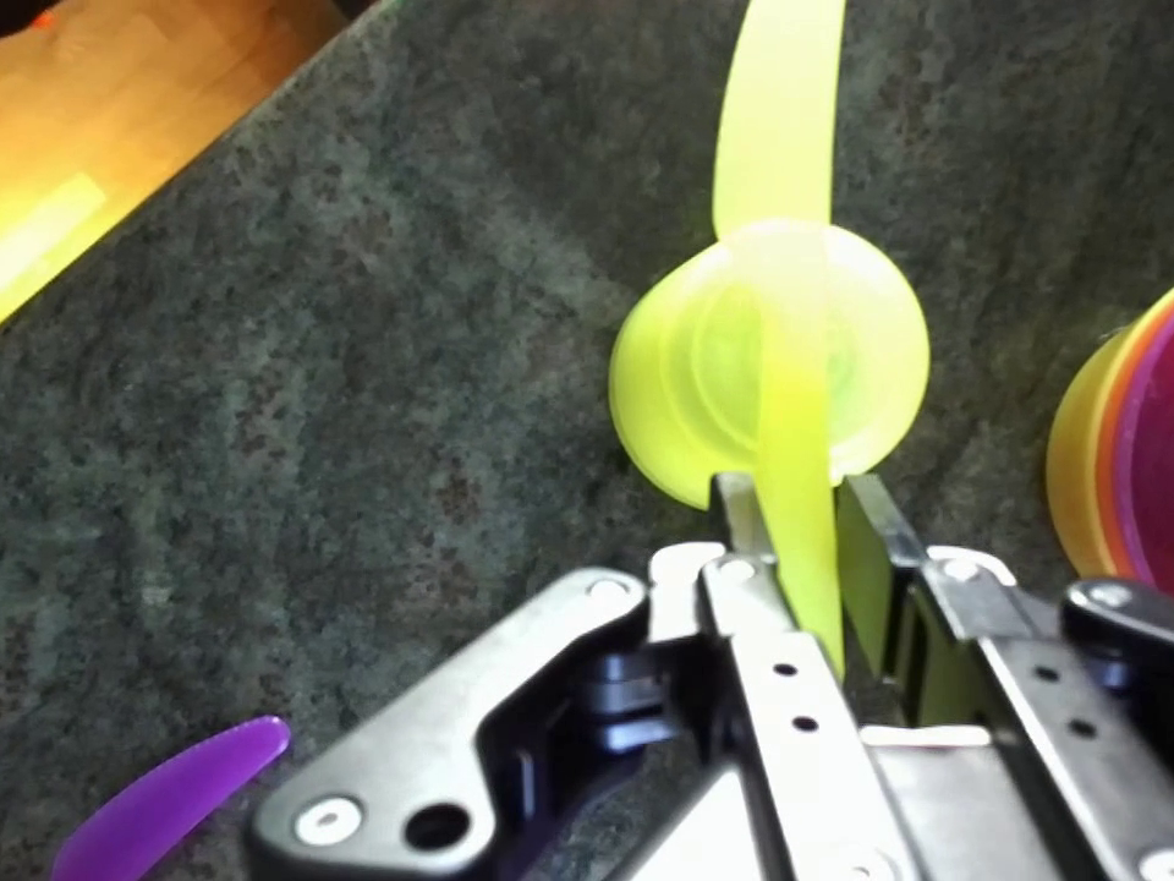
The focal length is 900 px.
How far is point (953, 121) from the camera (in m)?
0.27
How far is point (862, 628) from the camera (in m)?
0.15
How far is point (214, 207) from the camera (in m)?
0.26
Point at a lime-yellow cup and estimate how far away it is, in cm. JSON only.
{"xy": [686, 353], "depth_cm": 18.2}
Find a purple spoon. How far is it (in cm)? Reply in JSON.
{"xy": [120, 842], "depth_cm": 25.4}
